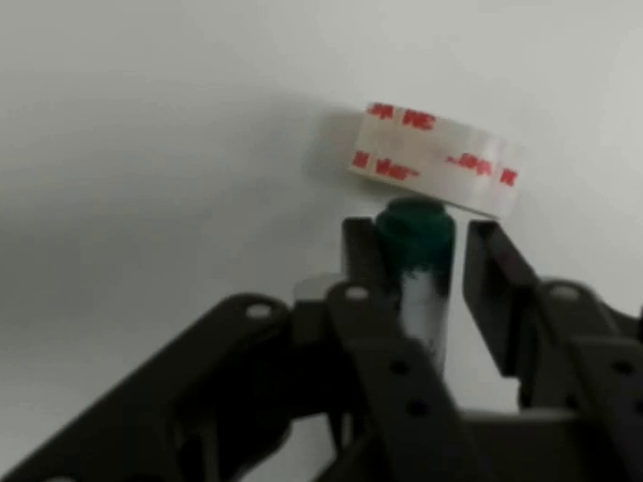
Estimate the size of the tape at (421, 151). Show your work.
Actual span ≈ 4.3 cm
Opposite edges: (359, 133), (521, 184)
Span in pixels = √((521 - 359)² + (184 - 133)²) = 170 px
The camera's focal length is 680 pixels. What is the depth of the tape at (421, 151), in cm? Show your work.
Distance from the camera = focal length · actual span / span in pixels = 680 · 4.3 / 170 = 17.2 cm
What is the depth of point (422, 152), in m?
0.166
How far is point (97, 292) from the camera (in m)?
0.185
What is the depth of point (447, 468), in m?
0.076
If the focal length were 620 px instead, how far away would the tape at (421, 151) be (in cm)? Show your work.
Distance from the camera = focal length · actual span / span in pixels = 620 · 4.3 / 170 = 15.7 cm
